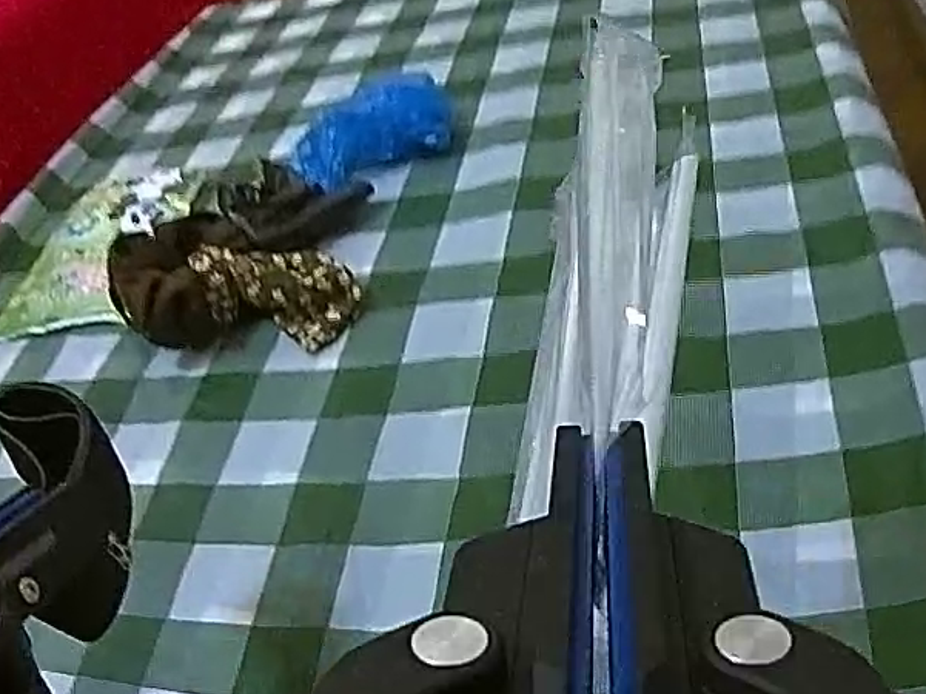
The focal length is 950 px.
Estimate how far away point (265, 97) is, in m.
0.571
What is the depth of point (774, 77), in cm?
47.0
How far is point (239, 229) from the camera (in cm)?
40.8
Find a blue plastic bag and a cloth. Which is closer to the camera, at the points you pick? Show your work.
Blue plastic bag: at (385, 124), depth ≈ 46.2 cm
Cloth: at (866, 520), depth ≈ 25.6 cm
Comparison: 25.6 < 46.2
Closer to the camera: cloth
